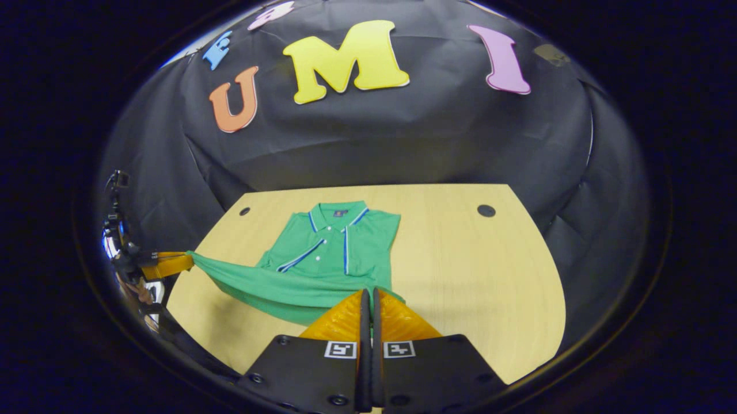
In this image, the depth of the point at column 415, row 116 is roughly 427 millimetres.
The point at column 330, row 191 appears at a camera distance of 632 millimetres.
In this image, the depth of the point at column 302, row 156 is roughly 582 millimetres.
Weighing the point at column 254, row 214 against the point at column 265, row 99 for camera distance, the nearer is the point at column 265, row 99.
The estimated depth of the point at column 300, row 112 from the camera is 471 millimetres.
